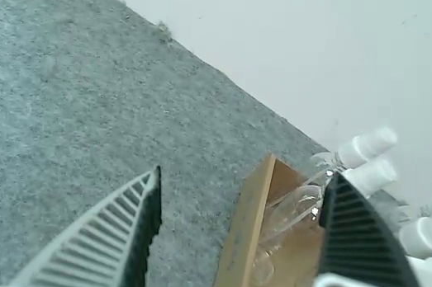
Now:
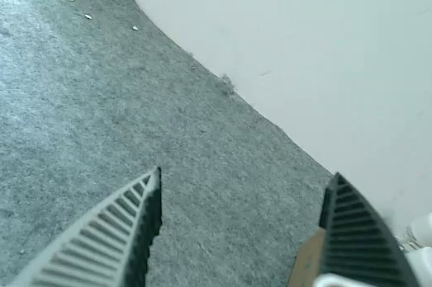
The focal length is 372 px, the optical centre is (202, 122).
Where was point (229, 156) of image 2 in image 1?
[170, 104]
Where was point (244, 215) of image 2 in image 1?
[187, 160]
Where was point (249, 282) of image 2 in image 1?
[195, 221]
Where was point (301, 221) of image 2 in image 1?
[245, 159]
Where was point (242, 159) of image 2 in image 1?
[184, 106]
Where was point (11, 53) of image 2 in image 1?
out of view
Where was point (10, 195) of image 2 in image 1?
out of view
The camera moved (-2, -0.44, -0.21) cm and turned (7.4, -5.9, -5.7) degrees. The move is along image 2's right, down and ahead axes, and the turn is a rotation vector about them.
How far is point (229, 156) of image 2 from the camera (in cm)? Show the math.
Same point in image 1: (170, 104)
Lens distortion: small
Without the rotation = (170, 104) rotated by (-7.4, 5.9, 5.7) degrees = (208, 151)
Shift in x = 208 - 229 = -21 px
Pixels from centre = 208 - 202 = 6 px
Depth = (focal length · move right - pixels from centre · move ahead) / shift = (372 · (-2) - 6 · (-0.21)) / (-21) = (-744 - (-1.26)) / (-21) = -742.74 / (-21) = 35.4 cm
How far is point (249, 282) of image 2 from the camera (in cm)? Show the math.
Same point in image 1: (195, 221)
Lens distortion: small
Without the rotation = (195, 221) rotated by (-7.4, 5.9, 5.7) degrees = (221, 275)
Shift in x = 221 - 249 = -28 px
Pixels from centre = 221 - 202 = 19 px
Depth = (focal length · move right - pixels from centre · move ahead) / shift = (372 · (-2) - 19 · (-0.21)) / (-28) = (-744 - (-3.99)) / (-28) = -740.01 / (-28) = 26.4 cm
